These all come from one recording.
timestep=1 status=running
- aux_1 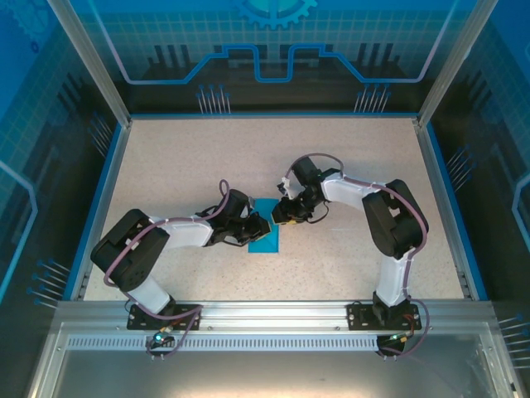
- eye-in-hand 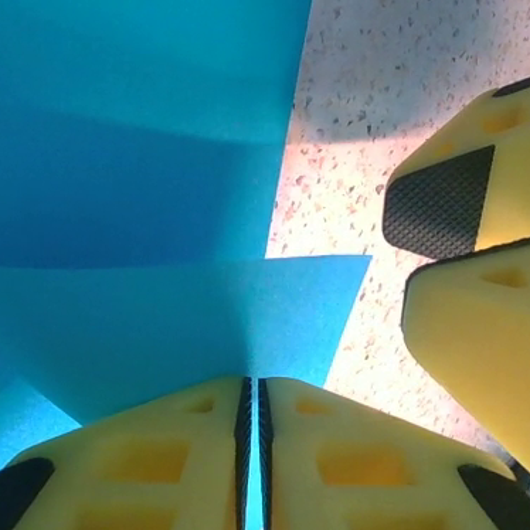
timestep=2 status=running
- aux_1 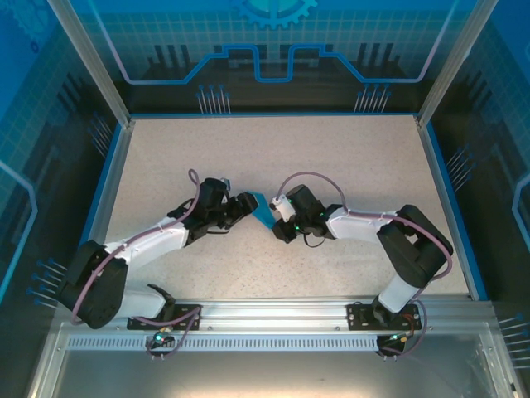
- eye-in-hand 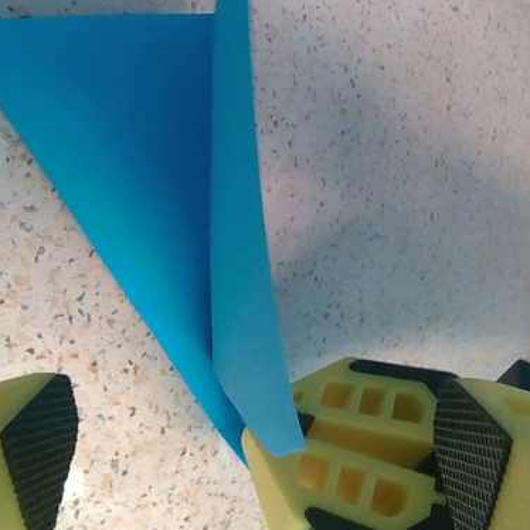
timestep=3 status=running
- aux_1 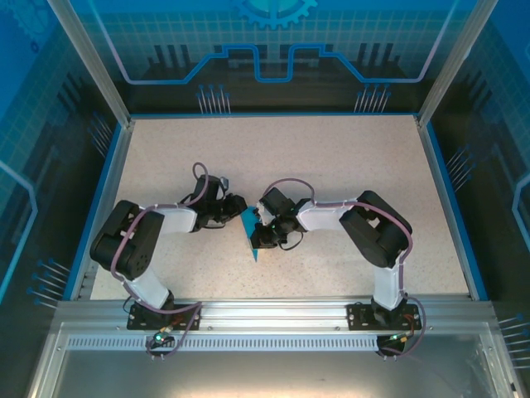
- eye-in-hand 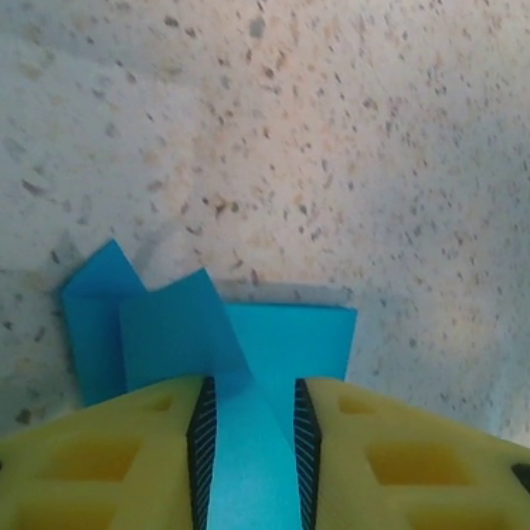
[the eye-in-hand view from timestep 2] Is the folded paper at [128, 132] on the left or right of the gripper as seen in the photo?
Left
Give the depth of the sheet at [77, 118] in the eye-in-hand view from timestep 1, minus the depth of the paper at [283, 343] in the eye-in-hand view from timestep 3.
-44 mm
